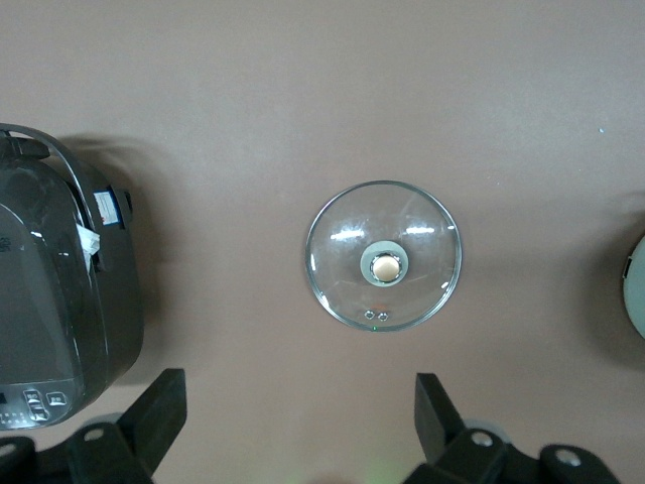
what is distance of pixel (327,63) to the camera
Around 568 mm

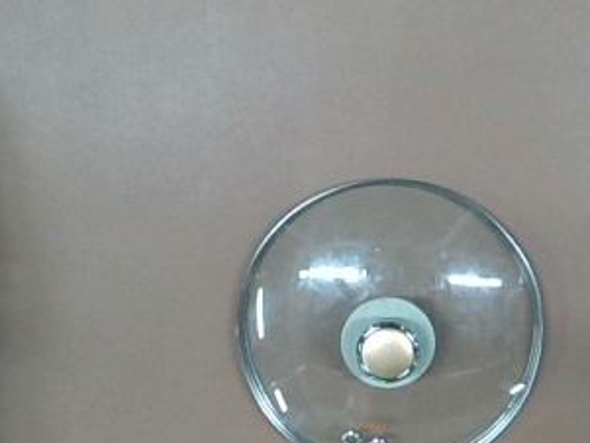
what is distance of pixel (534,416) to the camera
Around 589 mm

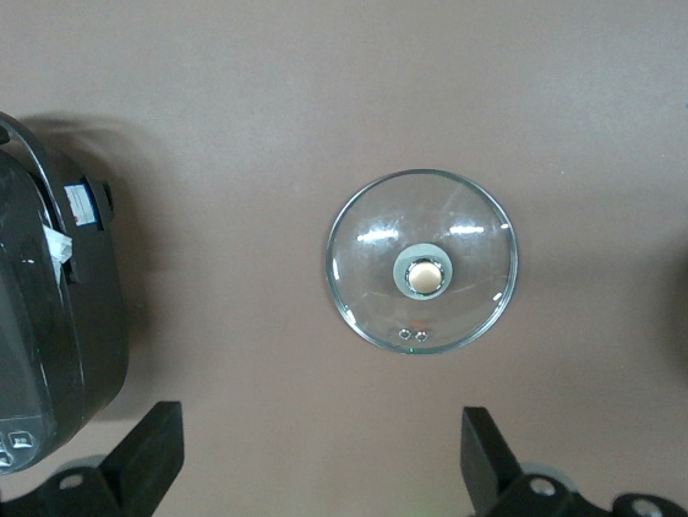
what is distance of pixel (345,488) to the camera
Around 676 mm

